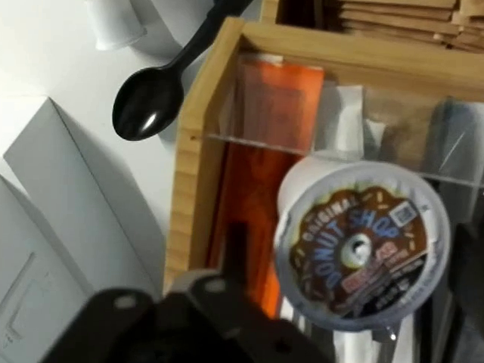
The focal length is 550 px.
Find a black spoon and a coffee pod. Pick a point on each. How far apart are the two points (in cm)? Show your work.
Black spoon: pixel (148, 103), depth ≈ 57.1 cm
Coffee pod: pixel (363, 224), depth ≈ 15.3 cm
Gap across the image ≈ 16.9 cm
Depth gap = 57.1 − 15.3 = 41.8 cm
Straight-line distance = √(gap across the image² + depth gap²) = √(16.9² + 41.8²) = 45.1 cm
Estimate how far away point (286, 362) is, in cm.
9.0
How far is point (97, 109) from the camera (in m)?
0.635
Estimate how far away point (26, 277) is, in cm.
65.0
